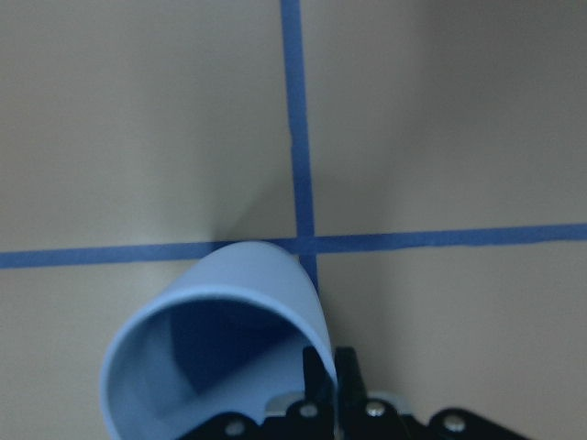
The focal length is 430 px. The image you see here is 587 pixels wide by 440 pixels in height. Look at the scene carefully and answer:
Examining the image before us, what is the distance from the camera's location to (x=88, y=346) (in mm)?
255

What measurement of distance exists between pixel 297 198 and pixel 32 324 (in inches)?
6.95

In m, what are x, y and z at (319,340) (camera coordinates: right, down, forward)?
(0.008, 0.039, 0.138)

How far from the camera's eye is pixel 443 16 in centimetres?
21.3

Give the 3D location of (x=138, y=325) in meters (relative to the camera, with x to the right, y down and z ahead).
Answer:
(-0.056, 0.037, 0.151)

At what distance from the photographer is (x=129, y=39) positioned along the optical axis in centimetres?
22.2

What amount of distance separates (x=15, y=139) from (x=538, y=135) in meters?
0.282

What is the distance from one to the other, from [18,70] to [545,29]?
10.80 inches

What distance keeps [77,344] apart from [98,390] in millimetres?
32

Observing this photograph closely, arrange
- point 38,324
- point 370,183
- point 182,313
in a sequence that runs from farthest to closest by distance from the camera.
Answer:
1. point 38,324
2. point 370,183
3. point 182,313

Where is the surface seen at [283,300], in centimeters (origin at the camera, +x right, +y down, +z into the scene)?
(-0.4, 2.6, 14.3)

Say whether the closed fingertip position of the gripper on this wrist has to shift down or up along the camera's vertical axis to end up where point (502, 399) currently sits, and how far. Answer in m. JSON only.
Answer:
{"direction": "down", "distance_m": 0.047}

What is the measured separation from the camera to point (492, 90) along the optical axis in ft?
0.717

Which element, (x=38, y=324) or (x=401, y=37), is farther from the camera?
(x=38, y=324)

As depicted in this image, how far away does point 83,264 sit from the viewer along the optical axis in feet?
0.804

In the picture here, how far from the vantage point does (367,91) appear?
0.221m

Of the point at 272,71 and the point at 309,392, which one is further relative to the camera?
the point at 272,71

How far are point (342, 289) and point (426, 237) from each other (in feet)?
0.178

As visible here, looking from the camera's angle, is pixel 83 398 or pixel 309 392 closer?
pixel 309 392

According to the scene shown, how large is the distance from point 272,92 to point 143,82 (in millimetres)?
69

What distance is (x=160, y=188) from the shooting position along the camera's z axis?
235mm

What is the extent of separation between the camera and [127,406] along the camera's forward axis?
0.497 ft

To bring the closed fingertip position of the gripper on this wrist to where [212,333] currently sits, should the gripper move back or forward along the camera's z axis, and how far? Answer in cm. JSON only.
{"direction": "forward", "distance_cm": 6.0}

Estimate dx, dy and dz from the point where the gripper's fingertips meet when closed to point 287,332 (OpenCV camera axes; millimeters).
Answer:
(-17, 3, 73)

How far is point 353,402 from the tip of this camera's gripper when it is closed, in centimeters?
4.3

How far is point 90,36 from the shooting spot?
222 millimetres

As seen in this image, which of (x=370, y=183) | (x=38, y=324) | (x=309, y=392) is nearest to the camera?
(x=309, y=392)
